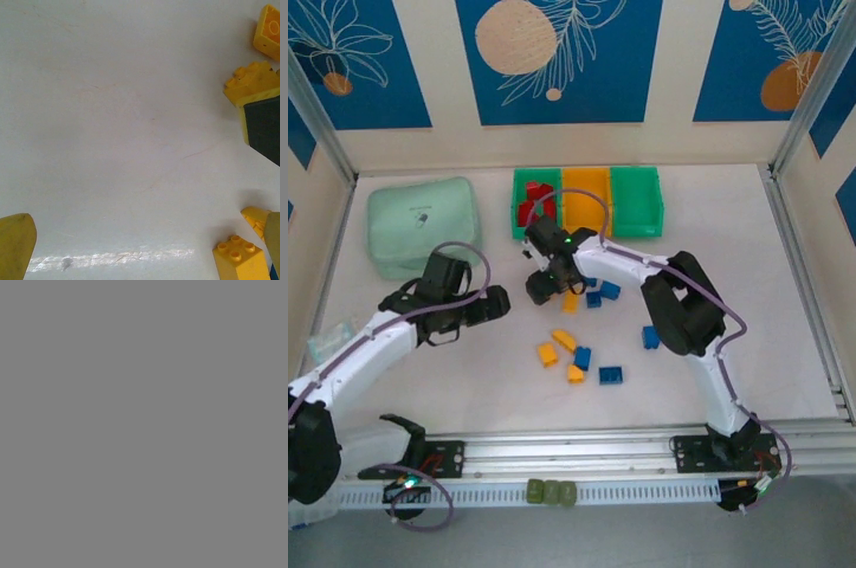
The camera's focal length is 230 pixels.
Gripper aimed at the yellow brick seen at (240, 257), within 0.05 metres? no
What is the remaining forward travel for the fingers to reach the yellow brick seen at (240, 257)? No need to be exact. Tell me briefly. About 0.06 metres.
